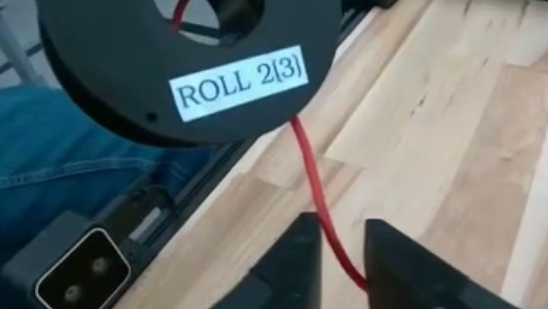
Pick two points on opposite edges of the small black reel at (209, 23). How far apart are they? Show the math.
Real size: about 6.9 cm
Edges: (40, 23), (339, 23)
Apparent size = 339 - 40 = 299 px
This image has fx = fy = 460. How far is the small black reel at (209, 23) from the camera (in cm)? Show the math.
Distance from the camera = focal length * real size / apparent size = 460 * 6.9 / 299 = 10.6 cm
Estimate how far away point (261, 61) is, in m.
0.11
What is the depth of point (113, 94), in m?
0.09
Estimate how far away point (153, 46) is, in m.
0.10
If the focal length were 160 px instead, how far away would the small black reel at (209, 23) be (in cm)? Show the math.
Distance from the camera = focal length * real size / apparent size = 160 * 6.9 / 299 = 3.7 cm
